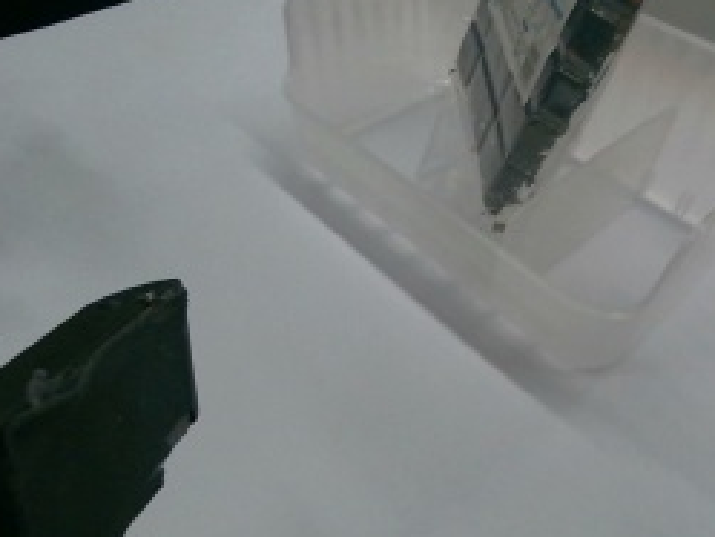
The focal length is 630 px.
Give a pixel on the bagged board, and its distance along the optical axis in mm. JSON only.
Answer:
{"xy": [555, 35], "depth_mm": 240}

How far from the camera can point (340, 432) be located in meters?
0.258

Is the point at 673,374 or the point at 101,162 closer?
the point at 673,374

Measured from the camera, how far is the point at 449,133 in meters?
0.376

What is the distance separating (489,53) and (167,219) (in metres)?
0.192

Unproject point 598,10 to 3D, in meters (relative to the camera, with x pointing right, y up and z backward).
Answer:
(0.087, 0.094, -0.216)

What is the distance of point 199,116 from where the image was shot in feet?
1.353

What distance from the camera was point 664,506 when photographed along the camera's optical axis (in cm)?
22.4

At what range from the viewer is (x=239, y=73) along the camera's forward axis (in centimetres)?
44.7

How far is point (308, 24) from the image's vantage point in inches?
13.15

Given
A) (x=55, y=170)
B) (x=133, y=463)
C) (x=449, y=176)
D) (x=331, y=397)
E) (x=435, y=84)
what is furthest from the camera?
(x=435, y=84)

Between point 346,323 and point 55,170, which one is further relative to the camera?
point 55,170

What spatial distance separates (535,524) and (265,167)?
245 millimetres

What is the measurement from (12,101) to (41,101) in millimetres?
18

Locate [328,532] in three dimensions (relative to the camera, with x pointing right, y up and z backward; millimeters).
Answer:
(-10, -97, -232)

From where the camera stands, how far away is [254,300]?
30.9 cm

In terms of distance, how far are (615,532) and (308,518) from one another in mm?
114

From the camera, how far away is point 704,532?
8.49 inches
